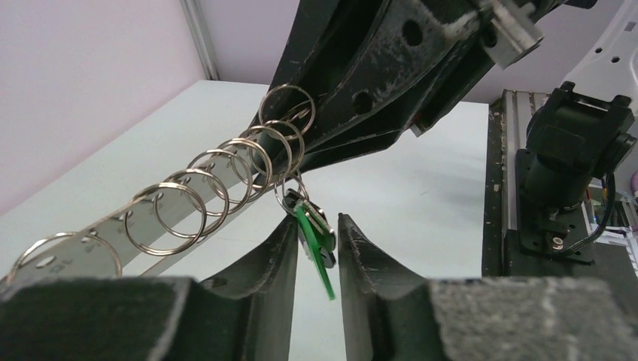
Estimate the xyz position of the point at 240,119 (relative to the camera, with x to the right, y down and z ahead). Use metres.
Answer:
(-0.169, -0.129, 0.676)

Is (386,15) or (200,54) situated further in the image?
(200,54)

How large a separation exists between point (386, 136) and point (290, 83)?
0.196ft

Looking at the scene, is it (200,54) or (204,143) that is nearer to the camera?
(204,143)

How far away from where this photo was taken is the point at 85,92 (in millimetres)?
603

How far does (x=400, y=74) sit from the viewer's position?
0.103 m

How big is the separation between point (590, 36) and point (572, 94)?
1.073ft

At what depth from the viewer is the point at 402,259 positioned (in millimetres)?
383

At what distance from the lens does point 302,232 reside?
13.2 cm

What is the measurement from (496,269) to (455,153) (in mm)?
216

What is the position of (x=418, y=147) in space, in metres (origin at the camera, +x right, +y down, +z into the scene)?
(0.164, -0.057, 0.545)

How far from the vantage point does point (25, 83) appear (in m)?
0.517

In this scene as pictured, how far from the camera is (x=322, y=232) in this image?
0.131 meters

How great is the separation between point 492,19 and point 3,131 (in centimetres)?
68.4

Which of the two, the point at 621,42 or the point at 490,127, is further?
the point at 490,127

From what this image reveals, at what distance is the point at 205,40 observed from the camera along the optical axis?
82.6cm

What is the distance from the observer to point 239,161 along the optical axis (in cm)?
11.1
